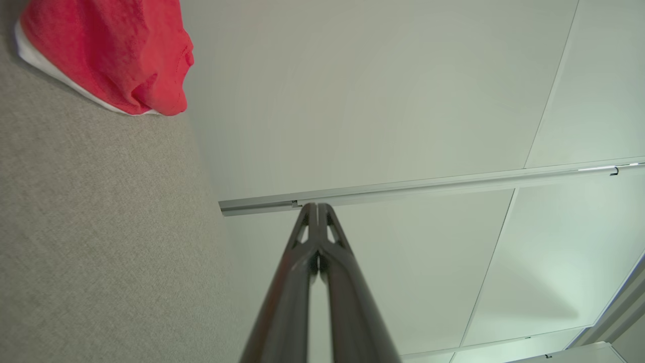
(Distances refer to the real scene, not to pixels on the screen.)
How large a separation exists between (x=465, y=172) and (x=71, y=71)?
904mm

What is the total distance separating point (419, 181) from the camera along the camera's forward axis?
0.806 meters

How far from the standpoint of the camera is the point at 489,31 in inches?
23.63

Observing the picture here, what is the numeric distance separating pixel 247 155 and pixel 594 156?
1.169 metres

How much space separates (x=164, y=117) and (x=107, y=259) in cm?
18.4

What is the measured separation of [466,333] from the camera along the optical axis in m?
1.300

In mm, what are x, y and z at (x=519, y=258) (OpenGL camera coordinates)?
(842, -277, -1039)

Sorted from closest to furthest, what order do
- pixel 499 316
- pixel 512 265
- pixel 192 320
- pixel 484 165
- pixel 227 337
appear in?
pixel 192 320, pixel 227 337, pixel 484 165, pixel 512 265, pixel 499 316

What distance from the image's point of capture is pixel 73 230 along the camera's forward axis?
157 millimetres

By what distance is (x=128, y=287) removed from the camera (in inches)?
7.78

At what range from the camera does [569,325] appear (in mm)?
1403

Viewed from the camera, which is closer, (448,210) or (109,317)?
(109,317)

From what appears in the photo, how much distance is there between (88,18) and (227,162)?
0.589m

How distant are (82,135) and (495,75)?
0.852 metres

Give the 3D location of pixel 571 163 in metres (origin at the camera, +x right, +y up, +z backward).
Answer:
(0.857, 0.109, -0.820)

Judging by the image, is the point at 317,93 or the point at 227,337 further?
the point at 317,93

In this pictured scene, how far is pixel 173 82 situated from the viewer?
0.257 meters

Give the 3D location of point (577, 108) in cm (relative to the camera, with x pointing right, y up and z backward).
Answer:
(78.2, 26.6, -72.1)

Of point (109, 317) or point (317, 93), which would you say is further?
point (317, 93)

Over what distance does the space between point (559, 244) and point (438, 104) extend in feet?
2.940

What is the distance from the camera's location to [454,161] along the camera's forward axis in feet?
2.556

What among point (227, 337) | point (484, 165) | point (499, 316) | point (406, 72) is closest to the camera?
point (227, 337)

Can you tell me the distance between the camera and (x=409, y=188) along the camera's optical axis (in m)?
0.820
